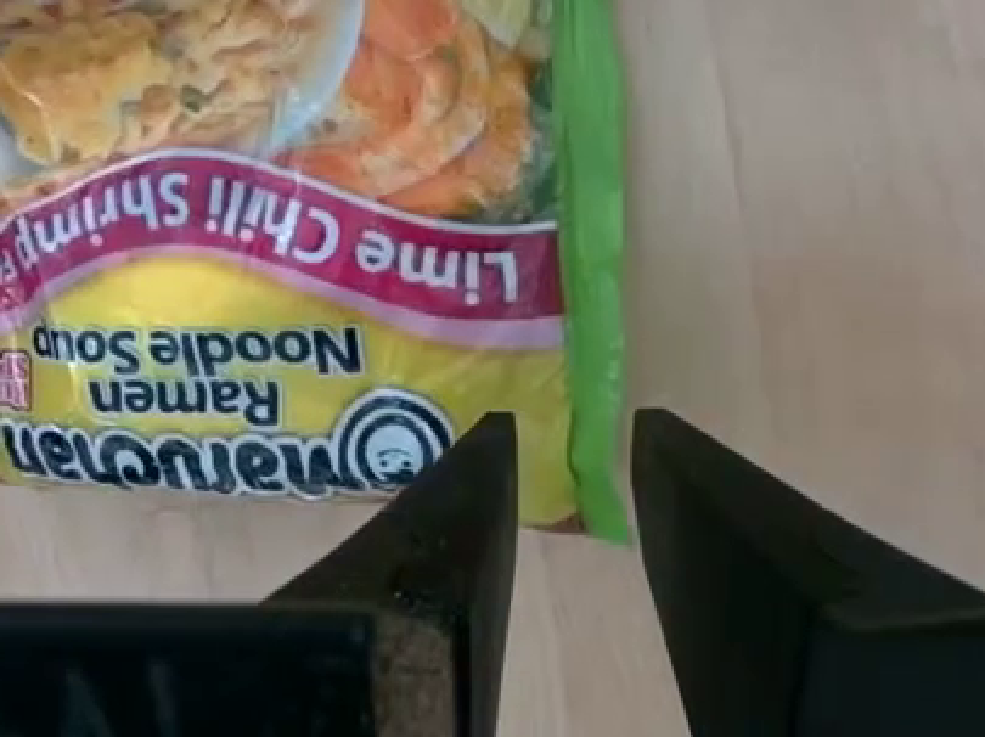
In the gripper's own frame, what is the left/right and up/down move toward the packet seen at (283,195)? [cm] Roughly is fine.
left 5 centimeters, then up 3 centimeters
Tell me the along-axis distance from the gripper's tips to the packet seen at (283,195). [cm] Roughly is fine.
about 3 centimeters
